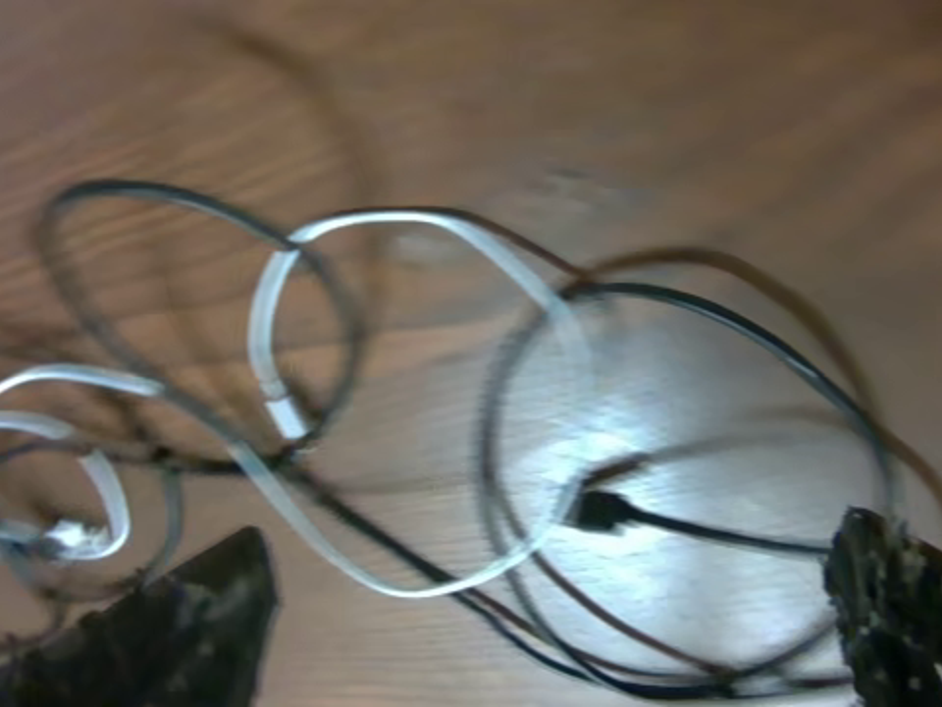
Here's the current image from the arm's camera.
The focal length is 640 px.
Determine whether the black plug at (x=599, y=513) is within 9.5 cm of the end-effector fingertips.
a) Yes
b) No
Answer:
b
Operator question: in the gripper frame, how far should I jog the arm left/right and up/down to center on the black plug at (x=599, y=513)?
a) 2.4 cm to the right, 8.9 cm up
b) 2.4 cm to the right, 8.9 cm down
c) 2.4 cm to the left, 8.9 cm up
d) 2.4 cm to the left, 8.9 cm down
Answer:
b
